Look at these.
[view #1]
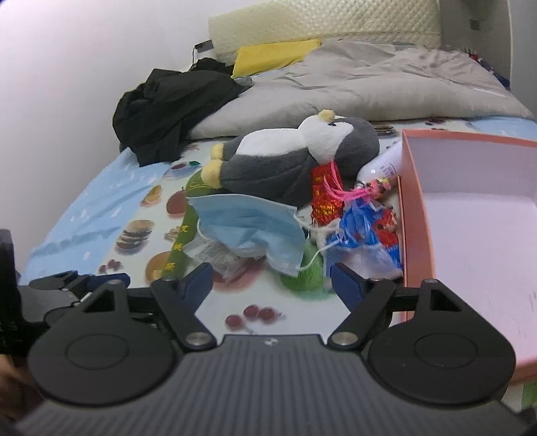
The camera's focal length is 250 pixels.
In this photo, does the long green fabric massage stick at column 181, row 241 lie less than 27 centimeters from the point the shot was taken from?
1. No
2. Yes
1
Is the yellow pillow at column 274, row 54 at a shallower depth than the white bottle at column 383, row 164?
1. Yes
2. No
2
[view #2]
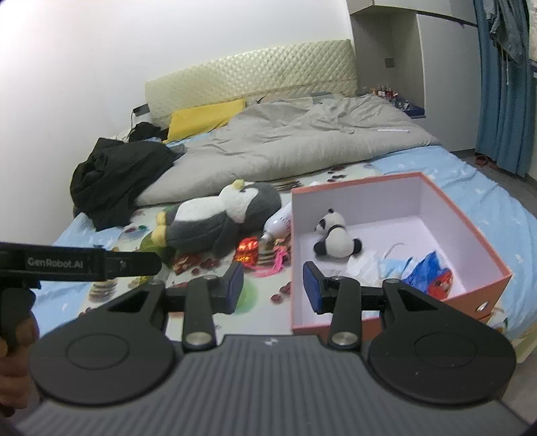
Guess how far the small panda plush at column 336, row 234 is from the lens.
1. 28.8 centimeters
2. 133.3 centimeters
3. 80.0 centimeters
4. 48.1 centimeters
4
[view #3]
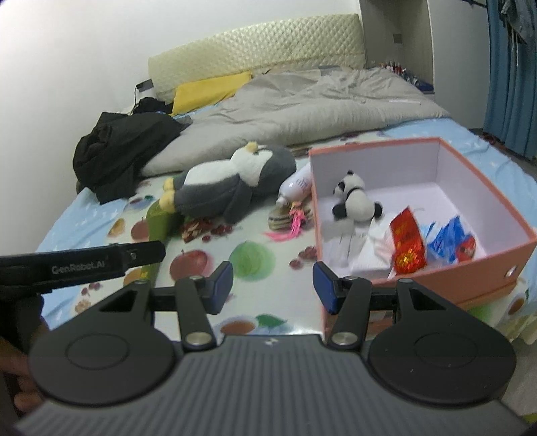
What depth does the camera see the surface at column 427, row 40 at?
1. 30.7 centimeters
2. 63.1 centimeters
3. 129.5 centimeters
3
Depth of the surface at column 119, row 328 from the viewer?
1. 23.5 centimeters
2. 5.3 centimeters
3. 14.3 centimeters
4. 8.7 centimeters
2
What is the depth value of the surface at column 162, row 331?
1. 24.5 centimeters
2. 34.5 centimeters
2
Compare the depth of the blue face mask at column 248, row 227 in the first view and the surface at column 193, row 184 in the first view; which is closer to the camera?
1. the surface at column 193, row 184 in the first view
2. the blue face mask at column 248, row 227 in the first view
2
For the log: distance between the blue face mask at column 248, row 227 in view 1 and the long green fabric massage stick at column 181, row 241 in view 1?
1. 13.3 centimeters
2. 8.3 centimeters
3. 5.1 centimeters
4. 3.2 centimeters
1
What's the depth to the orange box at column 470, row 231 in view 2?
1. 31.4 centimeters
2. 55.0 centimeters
1
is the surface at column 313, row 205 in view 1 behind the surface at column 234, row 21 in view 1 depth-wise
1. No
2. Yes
1
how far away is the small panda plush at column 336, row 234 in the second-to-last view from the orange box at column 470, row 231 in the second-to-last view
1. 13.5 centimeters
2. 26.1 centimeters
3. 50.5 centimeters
2
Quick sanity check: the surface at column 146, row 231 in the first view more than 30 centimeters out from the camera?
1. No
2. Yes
2
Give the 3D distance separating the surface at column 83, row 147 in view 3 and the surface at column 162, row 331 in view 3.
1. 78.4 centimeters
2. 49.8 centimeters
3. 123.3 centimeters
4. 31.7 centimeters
1
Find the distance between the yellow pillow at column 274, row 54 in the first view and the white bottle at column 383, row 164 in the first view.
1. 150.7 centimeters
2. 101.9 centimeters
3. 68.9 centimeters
1
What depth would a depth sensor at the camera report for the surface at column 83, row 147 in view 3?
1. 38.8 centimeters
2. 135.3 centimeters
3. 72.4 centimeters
3
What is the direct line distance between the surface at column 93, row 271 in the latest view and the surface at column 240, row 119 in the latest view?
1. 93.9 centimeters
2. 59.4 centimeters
1
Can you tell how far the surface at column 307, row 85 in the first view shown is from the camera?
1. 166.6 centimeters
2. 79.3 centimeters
2
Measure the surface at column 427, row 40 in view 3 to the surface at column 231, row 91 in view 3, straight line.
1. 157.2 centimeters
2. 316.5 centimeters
1
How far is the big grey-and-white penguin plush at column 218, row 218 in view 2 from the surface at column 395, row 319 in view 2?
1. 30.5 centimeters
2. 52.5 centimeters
2
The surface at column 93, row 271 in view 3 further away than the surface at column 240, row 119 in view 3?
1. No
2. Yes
1
